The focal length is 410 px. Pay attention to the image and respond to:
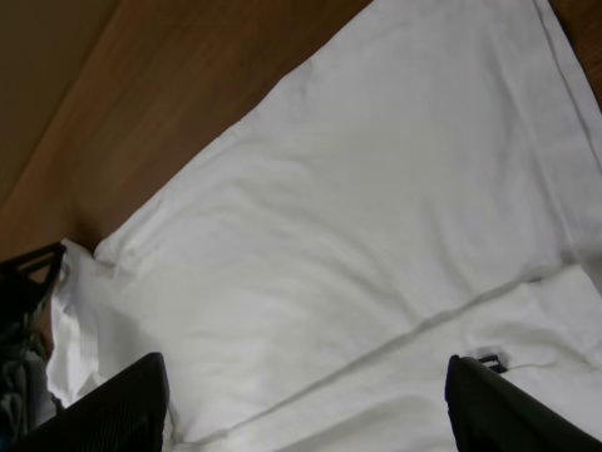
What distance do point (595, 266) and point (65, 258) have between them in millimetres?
567

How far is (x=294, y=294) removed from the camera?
334mm

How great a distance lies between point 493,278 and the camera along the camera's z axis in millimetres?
239

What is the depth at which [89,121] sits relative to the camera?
523mm

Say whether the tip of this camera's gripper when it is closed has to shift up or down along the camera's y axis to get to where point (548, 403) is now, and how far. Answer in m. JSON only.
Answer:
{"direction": "down", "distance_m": 0.067}

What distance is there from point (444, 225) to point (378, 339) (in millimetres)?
95

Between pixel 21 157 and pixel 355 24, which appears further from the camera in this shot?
pixel 21 157

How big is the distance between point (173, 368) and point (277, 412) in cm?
14.8

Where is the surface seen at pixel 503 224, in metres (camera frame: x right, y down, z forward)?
(0.119, -0.001, 0.234)

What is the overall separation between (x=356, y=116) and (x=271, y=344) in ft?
0.66

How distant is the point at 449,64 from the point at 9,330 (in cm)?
54.2

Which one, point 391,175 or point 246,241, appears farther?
point 246,241

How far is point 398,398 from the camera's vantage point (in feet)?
0.92

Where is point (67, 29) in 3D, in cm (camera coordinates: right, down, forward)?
(-27.2, -22.9, 48.0)

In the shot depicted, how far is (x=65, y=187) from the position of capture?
575 mm

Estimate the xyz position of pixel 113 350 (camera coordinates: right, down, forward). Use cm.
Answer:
(-23.5, 15.7, 51.9)

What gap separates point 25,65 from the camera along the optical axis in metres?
0.50

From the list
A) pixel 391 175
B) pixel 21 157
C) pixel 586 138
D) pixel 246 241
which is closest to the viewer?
pixel 586 138

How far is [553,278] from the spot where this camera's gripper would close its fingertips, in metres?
0.18

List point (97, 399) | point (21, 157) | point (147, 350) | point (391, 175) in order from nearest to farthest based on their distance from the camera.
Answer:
point (97, 399)
point (391, 175)
point (147, 350)
point (21, 157)

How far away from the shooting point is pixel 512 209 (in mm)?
231

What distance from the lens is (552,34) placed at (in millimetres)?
214

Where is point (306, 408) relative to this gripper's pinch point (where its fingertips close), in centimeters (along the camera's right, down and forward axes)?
(0.2, 11.5, 23.7)

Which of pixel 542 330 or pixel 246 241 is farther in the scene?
pixel 246 241

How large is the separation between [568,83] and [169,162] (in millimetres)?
352

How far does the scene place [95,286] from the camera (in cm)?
53.4

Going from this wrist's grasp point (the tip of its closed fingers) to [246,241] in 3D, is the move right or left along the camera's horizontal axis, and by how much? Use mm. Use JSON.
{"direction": "left", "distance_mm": 51}
